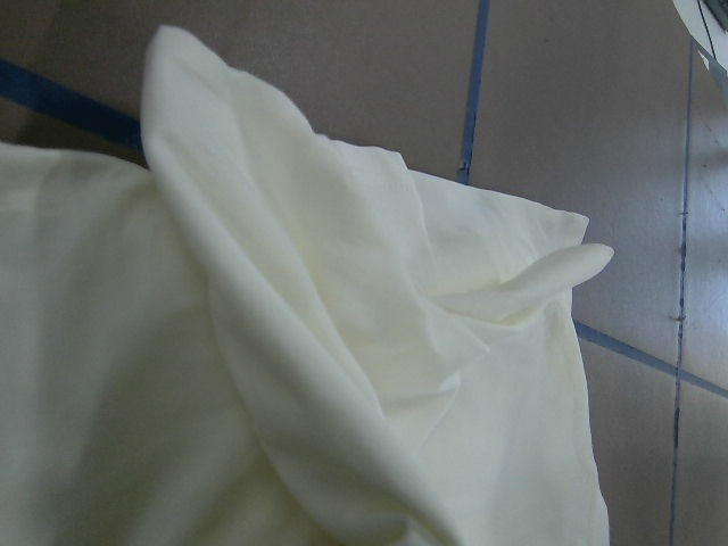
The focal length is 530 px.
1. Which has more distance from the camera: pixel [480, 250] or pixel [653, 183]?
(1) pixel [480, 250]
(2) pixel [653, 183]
2
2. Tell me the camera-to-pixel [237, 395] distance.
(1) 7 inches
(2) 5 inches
1
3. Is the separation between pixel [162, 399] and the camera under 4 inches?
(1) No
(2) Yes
1
